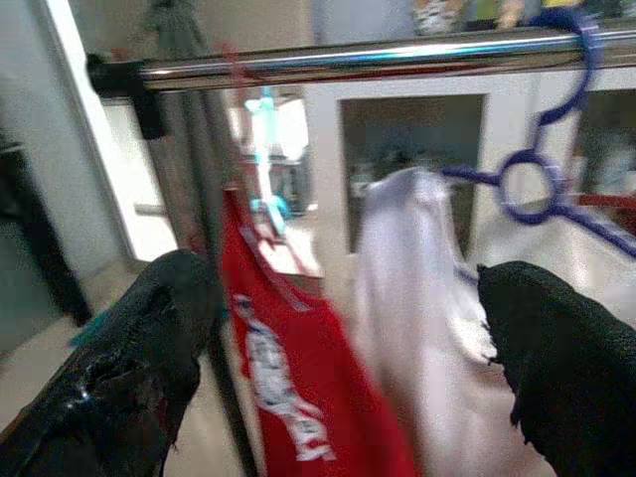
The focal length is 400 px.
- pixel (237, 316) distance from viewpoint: 0.39 metres.
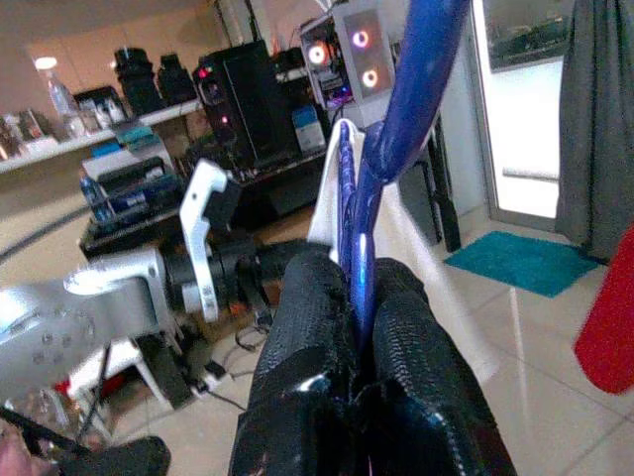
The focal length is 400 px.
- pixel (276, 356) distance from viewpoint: 0.06 metres.
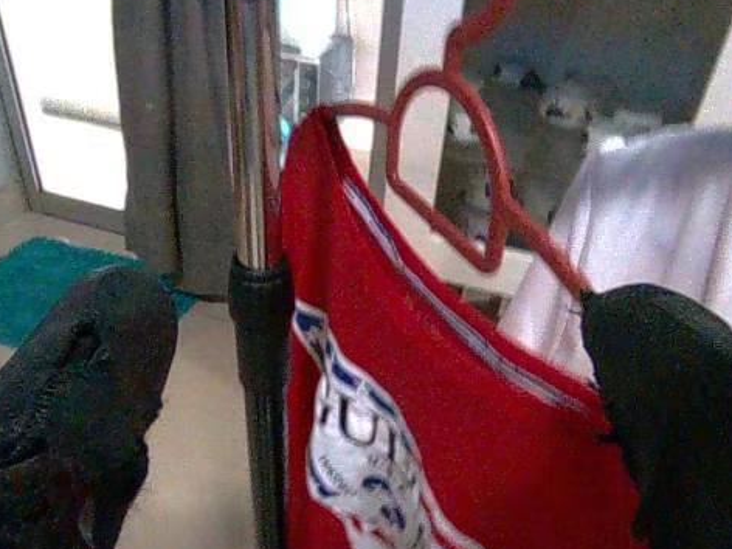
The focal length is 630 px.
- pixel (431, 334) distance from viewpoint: 0.24 metres.
